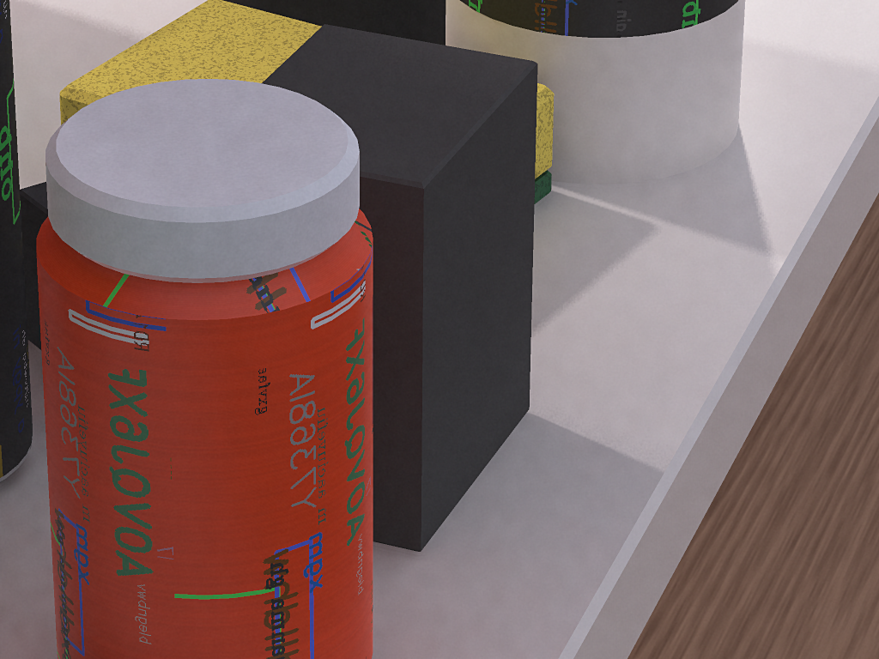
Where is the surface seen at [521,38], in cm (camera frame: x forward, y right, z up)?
(87.8, 2.0, 7.2)

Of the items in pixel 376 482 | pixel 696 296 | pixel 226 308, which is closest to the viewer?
pixel 226 308

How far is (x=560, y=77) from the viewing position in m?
0.878

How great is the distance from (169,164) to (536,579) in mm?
143

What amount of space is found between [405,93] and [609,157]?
16.0 cm

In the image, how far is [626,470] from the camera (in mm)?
771

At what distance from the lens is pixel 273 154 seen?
0.641 meters

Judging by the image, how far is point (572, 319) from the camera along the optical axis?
83.0 centimetres

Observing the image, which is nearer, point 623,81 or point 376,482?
point 376,482

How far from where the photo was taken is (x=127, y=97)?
26.03 inches

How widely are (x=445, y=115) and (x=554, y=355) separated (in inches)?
4.10

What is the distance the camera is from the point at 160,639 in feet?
2.173

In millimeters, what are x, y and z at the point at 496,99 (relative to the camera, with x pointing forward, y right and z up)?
(734, 12, 47)

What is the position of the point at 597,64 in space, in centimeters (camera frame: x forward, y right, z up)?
(87.5, 3.9, 6.5)

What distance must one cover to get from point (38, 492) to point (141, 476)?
4.72 inches

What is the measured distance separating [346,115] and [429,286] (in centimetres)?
4.1

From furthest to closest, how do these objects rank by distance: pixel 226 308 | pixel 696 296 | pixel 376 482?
pixel 696 296 > pixel 376 482 > pixel 226 308

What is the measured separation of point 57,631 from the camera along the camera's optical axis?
2.260ft

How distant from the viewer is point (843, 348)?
8.109 ft

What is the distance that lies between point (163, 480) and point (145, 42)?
268 mm

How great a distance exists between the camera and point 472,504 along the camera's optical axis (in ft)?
2.489

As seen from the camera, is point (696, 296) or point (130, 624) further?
point (696, 296)

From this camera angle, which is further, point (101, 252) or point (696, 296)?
point (696, 296)
